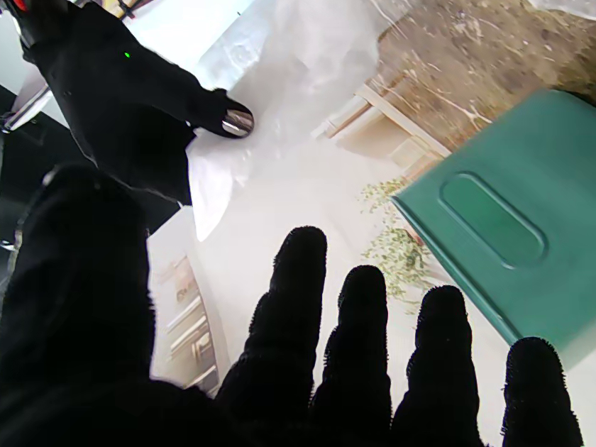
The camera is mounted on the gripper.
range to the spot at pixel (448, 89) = 47 centimetres
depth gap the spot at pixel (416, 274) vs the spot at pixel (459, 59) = 31 centimetres
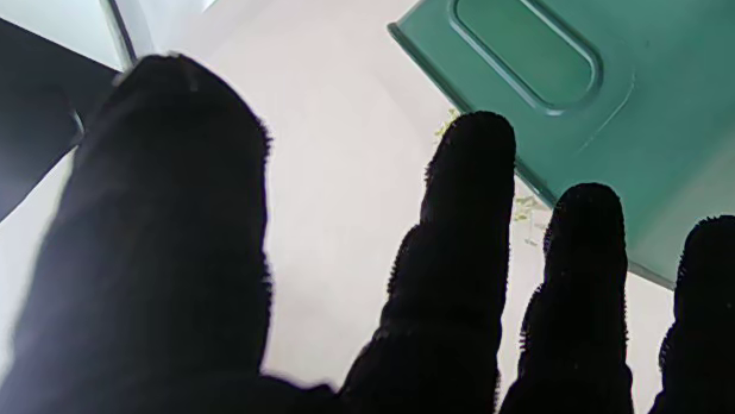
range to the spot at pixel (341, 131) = 93 centimetres
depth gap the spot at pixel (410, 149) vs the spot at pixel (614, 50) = 60 centimetres
